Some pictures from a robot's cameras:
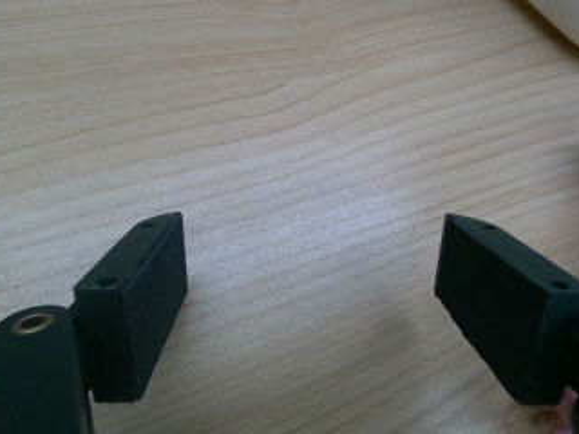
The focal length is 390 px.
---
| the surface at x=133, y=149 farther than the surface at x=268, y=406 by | 0.030 metres |
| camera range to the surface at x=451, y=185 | 0.138 metres |
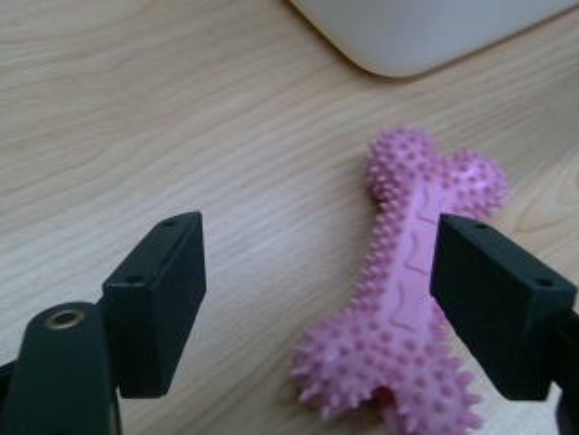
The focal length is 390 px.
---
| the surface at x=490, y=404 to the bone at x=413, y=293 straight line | 0.054 metres |
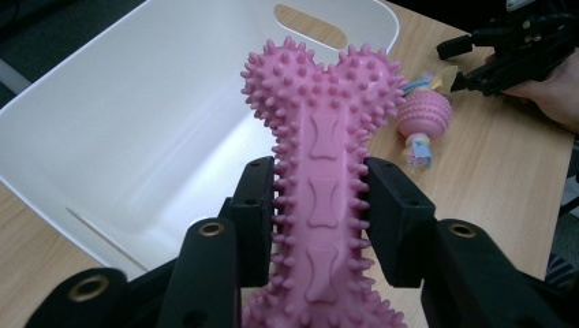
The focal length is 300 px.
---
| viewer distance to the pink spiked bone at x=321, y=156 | 0.087 metres |
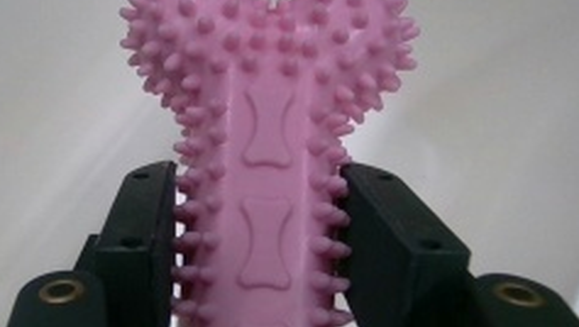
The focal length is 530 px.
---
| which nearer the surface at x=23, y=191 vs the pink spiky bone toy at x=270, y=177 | the pink spiky bone toy at x=270, y=177 |
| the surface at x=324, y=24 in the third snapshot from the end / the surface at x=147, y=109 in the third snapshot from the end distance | 0.102 metres |
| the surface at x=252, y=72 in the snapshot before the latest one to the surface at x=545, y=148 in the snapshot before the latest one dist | 0.409 metres |
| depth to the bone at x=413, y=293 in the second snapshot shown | 0.127 metres |
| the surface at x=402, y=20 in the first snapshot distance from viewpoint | 0.180 metres |
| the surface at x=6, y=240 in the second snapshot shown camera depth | 0.149 metres |
